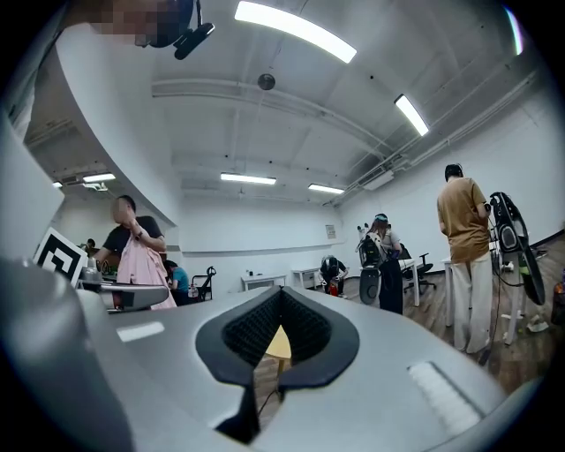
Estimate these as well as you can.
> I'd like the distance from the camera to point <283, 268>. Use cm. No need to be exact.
788
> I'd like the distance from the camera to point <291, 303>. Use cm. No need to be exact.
28
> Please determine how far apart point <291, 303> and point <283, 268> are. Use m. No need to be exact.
7.95
